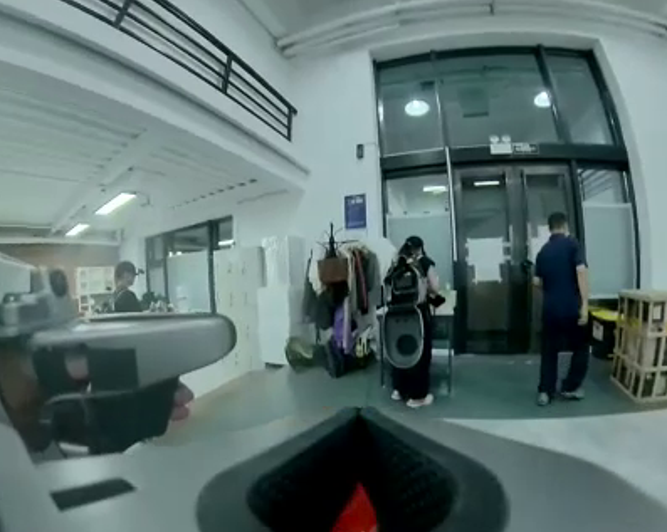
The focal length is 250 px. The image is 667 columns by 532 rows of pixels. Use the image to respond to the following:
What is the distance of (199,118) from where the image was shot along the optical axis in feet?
6.375

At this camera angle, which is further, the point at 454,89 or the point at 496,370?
the point at 454,89

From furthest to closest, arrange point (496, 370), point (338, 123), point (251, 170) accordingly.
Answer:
1. point (338, 123)
2. point (251, 170)
3. point (496, 370)

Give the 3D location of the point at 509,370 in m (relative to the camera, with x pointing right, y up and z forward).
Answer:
(1.937, -1.142, 2.271)

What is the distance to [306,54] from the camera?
3.486 meters

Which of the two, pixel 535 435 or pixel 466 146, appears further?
pixel 466 146

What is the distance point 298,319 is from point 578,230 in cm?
380.1

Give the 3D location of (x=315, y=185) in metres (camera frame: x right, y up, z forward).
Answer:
(-0.264, 1.121, 3.470)

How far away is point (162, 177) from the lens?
3199 millimetres

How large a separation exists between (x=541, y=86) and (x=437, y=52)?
5.359 ft

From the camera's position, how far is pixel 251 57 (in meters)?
2.866

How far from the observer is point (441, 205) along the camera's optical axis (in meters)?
3.134

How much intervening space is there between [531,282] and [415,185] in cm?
198.8

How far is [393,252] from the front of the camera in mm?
2891

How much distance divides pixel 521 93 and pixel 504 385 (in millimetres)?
3851

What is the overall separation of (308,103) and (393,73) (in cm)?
140.8

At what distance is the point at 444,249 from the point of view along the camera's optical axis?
3.092 m

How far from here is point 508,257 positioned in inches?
108.25

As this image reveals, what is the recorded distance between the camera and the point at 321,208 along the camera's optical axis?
3.418 m

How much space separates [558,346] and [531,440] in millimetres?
1689

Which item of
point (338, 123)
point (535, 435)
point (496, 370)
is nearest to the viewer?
point (535, 435)

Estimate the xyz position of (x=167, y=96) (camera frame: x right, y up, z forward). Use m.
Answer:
(-1.324, 1.338, 1.648)
